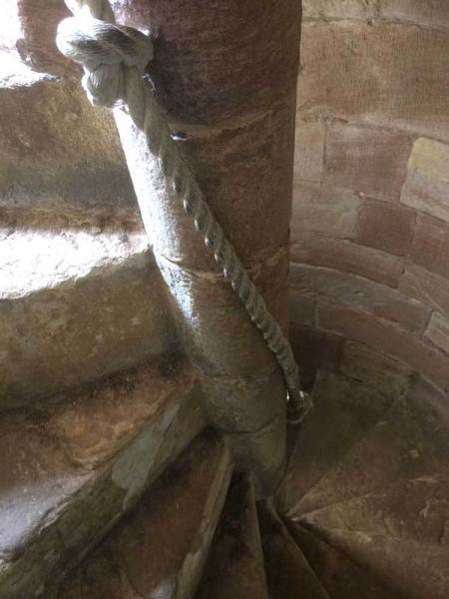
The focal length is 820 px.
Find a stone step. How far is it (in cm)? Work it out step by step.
Position in the image: (330, 430)
Edge pixels: (286, 509), (360, 383)
Size in pixels = √((360 − 286)² + (509 − 383)²) = 146 px
Physical size ≈ 55.0 cm
Depth = focal length × physical size ÷ size in pixels = 820 × 55.0 ÷ 146 = 308.9 cm
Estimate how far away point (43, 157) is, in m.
2.05
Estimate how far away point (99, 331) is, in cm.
211.6
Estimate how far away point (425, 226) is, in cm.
247.6
